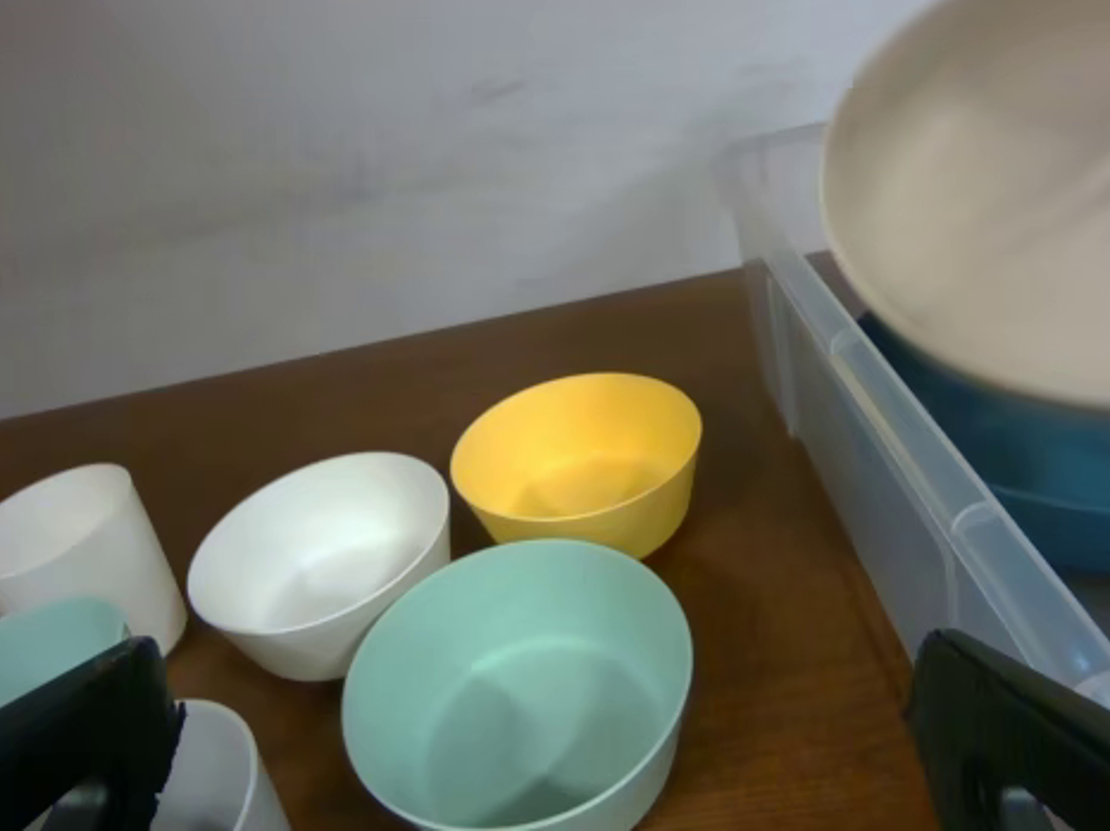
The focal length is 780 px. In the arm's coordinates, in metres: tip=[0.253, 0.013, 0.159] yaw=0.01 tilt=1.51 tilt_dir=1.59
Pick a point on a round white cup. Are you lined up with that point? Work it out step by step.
Round white cup: at (41, 565)
Spot straight below the gripper: below the image
Gap right in the image ≈ -0.224 m
Gap up in the image ≈ 0.167 m
Image right, in the arm's axes = (cos(yaw), sin(yaw)) = (cos(0.01), sin(0.01)) = (1.000, 0.010)
Image up, in the arm's axes = (-sin(yaw), cos(yaw)) = (-0.010, 1.000)
Move = gap right · image right + gap up · image up = -0.224 · (1.000, 0.010) + 0.167 · (-0.010, 1.000) = (-0.226, 0.165) m
Target = tip + move = (0.253, 0.013) + (-0.226, 0.165) = (0.027, 0.178) m
Length of the move = √((-0.226)² + 0.165²) = 0.280 m
Lined up (within 0.02 m)? 0.280 ≥ 0.02, so no
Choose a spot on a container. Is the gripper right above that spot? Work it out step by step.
Container: at (577, 458)
Spot straight below the gripper: below the image
Gap right in the image ≈ -0.018 m
Gap up in the image ≈ 0.289 m
Image right, in the arm's axes = (cos(yaw), sin(yaw)) = (cos(0.01), sin(0.01)) = (1.000, 0.010)
Image up, in the arm's axes = (-sin(yaw), cos(yaw)) = (-0.010, 1.000)
Move = gap right · image right + gap up · image up = -0.018 · (1.000, 0.010) + 0.289 · (-0.010, 1.000) = (-0.021, 0.289) m
Target = tip + move = (0.253, 0.013) + (-0.021, 0.289) = (0.232, 0.302) m
Length of the move = √((-0.021)² + 0.289²) = 0.290 m
Lined up (within 0.02 m)? 0.290 ≥ 0.02, so no
